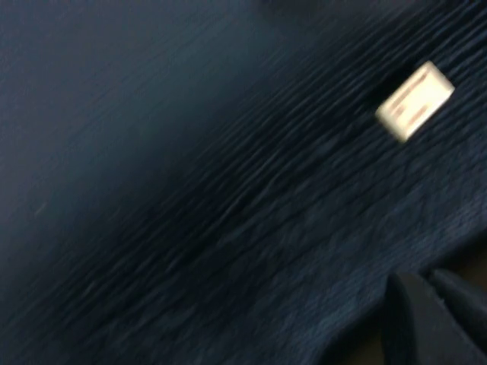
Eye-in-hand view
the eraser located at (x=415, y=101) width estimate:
22 millimetres
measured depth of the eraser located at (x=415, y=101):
236 millimetres
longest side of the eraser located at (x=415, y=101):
39 millimetres
